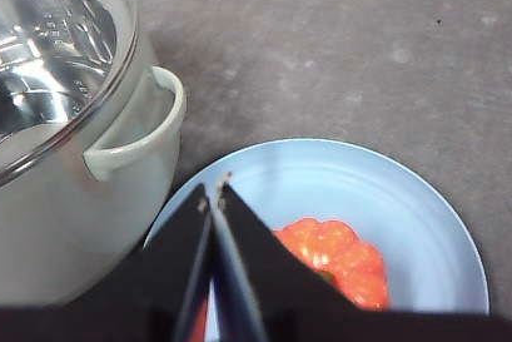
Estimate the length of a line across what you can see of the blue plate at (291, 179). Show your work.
True size ~ 18.1 cm
Edge pixels: (194, 176), (479, 255)
Size in the image = sqrt((479 - 194)**2 + (255 - 176)**2) = 296 px
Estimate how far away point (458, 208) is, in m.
0.369
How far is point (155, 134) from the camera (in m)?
0.293
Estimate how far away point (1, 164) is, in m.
0.449
